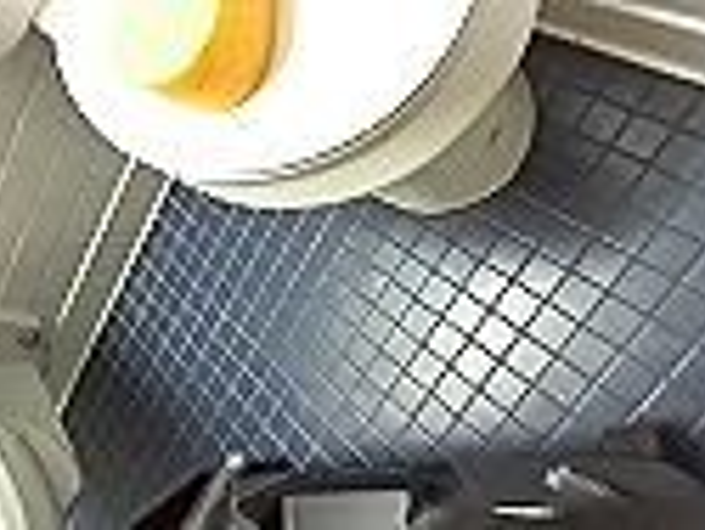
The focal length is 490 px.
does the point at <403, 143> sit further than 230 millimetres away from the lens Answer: yes
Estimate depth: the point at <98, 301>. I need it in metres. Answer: roughly 1.167 metres
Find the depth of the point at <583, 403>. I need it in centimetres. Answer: roughly 65.9 centimetres
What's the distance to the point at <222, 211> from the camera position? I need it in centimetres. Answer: roughly 102.9 centimetres
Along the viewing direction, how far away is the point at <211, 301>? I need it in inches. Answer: roughly 40.3 inches
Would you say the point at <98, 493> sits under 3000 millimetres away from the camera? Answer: yes
